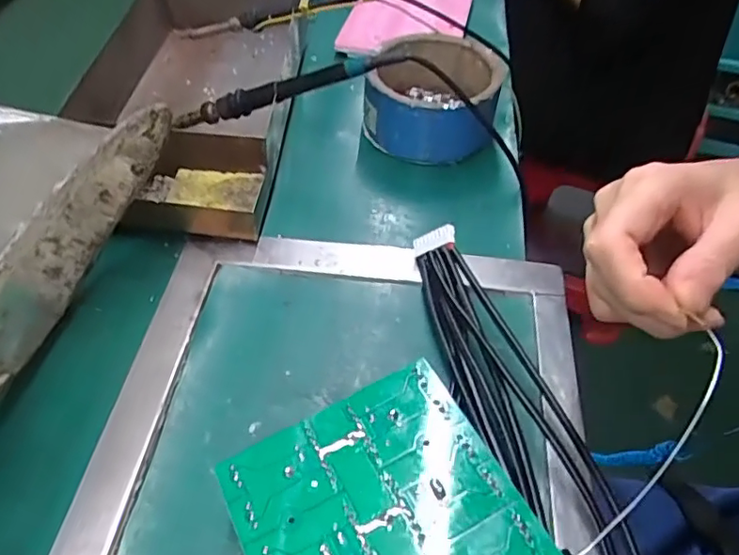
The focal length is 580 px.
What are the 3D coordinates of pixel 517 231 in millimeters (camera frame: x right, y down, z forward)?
(128, -40, 500)

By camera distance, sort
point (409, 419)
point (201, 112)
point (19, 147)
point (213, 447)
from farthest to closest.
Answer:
1. point (201, 112)
2. point (213, 447)
3. point (409, 419)
4. point (19, 147)

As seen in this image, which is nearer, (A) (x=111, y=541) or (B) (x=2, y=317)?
(A) (x=111, y=541)

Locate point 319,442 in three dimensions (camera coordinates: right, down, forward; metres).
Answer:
(-0.027, 0.087, 0.305)

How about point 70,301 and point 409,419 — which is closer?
point 409,419

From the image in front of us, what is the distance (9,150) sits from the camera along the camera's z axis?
25.8 centimetres

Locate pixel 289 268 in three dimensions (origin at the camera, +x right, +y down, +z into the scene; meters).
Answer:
(-0.062, -0.007, 0.448)

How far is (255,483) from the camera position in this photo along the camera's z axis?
0.29 m

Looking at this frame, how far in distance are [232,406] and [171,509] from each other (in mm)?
71

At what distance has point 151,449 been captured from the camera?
35.1 centimetres

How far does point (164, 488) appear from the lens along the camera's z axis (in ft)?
1.11

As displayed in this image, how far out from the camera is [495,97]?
51.2 cm

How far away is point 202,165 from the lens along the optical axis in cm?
46.3

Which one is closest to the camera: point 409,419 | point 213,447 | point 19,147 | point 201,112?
point 19,147

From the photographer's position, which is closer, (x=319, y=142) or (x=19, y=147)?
(x=19, y=147)

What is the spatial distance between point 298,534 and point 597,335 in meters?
1.18

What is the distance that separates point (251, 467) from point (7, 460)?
0.17 m

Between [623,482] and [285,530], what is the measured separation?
344mm

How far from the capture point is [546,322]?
0.42 metres

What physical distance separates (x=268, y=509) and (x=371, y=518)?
5.2cm

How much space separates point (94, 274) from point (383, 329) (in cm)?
22.3

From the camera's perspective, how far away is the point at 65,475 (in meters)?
0.36

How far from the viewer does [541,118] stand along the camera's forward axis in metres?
1.16
